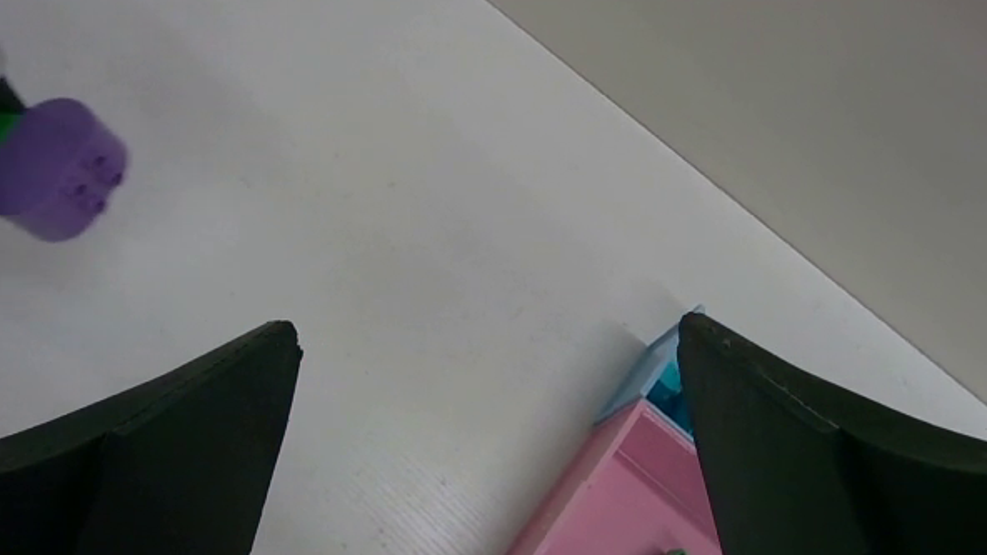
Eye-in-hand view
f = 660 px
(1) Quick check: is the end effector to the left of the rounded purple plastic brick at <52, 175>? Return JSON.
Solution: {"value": false}
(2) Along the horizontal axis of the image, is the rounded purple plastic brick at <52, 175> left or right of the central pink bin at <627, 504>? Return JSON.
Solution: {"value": "left"}
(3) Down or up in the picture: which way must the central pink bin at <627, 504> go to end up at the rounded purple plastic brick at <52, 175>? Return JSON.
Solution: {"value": "up"}
